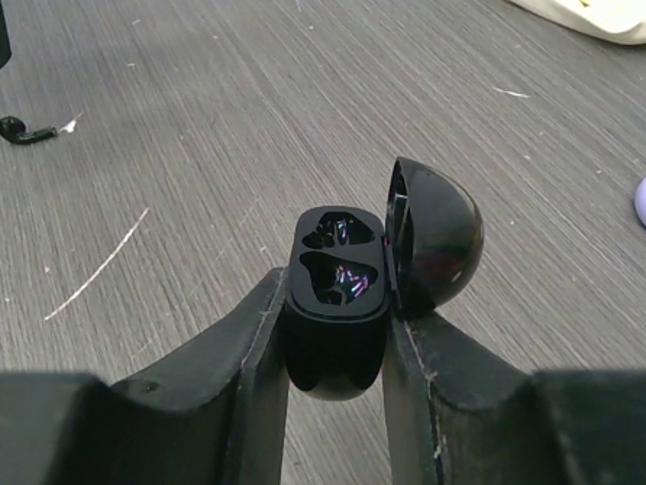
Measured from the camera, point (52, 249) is 309 mm away.
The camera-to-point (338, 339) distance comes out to 108 mm.
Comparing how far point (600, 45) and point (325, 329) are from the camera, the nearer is point (325, 329).
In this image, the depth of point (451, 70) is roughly 390 mm.
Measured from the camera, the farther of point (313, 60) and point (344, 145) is point (313, 60).
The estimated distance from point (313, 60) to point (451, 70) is 98 mm.
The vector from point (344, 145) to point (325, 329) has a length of 254 mm.
